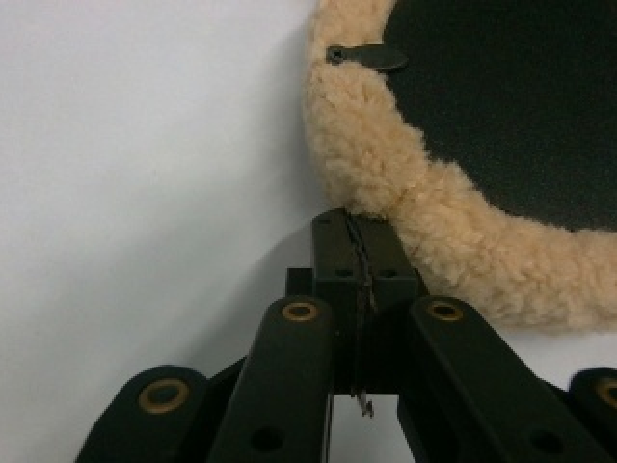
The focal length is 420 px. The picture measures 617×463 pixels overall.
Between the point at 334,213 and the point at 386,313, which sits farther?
the point at 334,213

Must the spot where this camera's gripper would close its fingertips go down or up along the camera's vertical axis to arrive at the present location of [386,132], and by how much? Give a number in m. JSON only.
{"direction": "up", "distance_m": 0.027}

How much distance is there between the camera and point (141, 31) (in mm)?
142

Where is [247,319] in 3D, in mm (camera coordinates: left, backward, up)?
(16, -109, -23)

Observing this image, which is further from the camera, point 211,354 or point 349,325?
point 211,354

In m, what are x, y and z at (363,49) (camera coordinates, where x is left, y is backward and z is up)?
(-0.016, -0.123, 0.054)

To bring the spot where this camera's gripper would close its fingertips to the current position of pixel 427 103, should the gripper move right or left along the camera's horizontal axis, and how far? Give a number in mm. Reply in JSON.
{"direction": "right", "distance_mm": 23}

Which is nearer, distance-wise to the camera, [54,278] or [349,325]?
[349,325]

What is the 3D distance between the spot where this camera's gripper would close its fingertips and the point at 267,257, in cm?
2.2

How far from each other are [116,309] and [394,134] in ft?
0.278

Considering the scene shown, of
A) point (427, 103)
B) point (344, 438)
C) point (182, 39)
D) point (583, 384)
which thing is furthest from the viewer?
point (182, 39)

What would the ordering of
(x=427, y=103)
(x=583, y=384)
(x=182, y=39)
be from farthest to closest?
(x=182, y=39) → (x=427, y=103) → (x=583, y=384)

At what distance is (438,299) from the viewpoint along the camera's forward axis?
7.3cm

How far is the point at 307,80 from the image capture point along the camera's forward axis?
4.47 inches

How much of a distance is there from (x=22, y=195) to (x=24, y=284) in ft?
0.088

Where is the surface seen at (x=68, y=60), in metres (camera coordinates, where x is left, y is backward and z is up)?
(0.079, -0.137, 0.056)

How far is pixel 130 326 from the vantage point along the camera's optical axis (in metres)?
0.108

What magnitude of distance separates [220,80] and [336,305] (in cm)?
9.3

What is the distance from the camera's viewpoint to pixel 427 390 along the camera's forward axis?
6.7 centimetres

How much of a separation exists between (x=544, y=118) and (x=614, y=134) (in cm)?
2.1

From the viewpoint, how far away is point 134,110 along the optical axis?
5.15 inches

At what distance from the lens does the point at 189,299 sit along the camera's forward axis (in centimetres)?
11.0

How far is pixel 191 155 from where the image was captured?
126 millimetres

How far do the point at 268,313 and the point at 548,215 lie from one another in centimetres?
7.9

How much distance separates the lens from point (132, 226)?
117 millimetres

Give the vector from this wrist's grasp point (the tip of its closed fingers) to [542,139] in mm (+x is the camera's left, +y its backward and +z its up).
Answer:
(-56, -6, 28)

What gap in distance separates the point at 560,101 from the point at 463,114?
0.033 m
